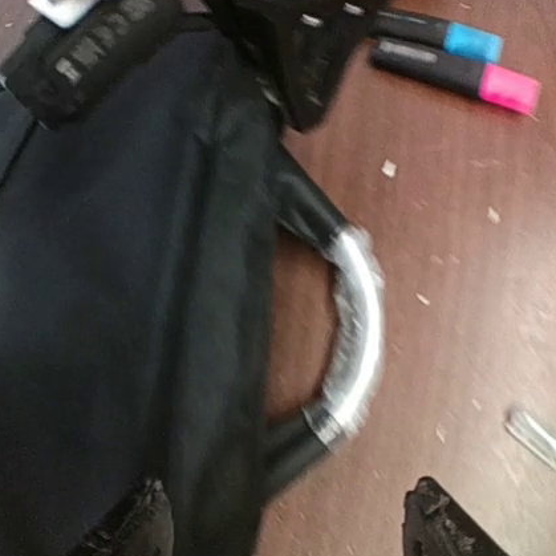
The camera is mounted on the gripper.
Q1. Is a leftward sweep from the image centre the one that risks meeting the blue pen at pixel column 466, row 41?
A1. No.

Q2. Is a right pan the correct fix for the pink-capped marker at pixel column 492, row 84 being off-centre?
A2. Yes.

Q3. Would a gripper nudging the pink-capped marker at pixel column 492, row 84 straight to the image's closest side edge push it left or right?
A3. Right.

